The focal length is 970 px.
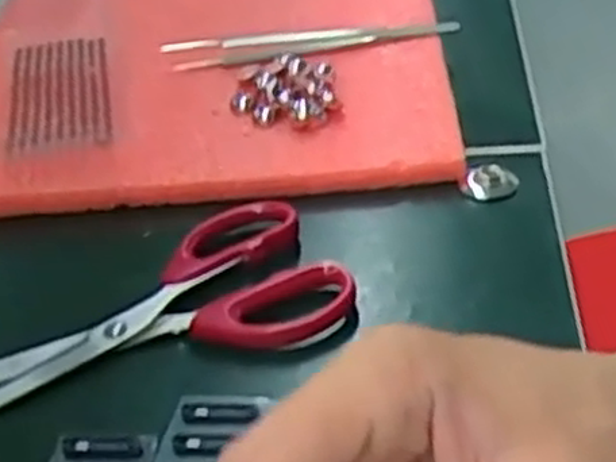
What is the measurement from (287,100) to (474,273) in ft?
0.445

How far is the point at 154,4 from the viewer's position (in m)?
0.622

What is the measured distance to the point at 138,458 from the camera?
313mm

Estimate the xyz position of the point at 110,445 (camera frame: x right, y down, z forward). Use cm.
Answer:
(-6.5, 7.0, 31.8)

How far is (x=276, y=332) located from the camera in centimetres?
34.2

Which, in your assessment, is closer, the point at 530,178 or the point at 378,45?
the point at 530,178

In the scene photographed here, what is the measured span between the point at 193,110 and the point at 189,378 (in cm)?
17.2

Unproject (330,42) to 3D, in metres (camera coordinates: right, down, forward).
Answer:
(0.012, -0.098, 0.508)

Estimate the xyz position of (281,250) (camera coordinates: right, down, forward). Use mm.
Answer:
(-10, 8, 388)

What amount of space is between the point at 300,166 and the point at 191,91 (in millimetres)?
100

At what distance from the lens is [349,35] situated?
50.8 centimetres

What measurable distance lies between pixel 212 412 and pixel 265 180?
13.0 cm

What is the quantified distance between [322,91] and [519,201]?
0.353ft

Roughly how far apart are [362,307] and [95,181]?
140 millimetres

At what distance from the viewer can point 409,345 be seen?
8.99 inches

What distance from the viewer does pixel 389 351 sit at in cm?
22.7

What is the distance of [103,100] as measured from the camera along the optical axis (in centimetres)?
48.7

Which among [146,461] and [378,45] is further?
[378,45]

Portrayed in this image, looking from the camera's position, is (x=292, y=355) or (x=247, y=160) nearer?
(x=292, y=355)

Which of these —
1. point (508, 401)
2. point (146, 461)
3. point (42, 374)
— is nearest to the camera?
point (508, 401)

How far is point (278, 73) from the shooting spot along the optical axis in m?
0.476

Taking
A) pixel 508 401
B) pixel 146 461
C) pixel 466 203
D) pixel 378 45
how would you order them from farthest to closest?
pixel 378 45 → pixel 466 203 → pixel 146 461 → pixel 508 401

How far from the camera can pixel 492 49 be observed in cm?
54.6
